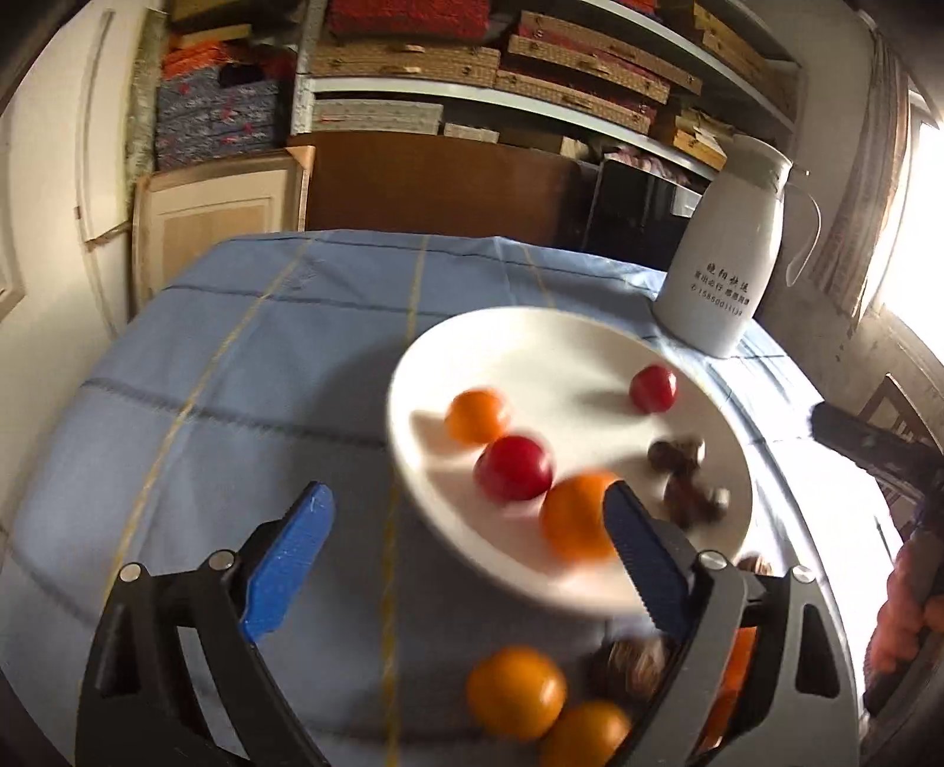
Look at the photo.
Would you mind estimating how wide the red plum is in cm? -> Something like 3.7 cm.
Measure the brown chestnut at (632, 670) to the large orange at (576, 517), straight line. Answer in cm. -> Close to 8.0 cm.
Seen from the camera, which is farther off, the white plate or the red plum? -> Probably the white plate.
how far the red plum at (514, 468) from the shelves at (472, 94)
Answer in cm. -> Around 108.0 cm.
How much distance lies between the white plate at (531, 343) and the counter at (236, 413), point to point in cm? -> I'd say 23.5 cm.
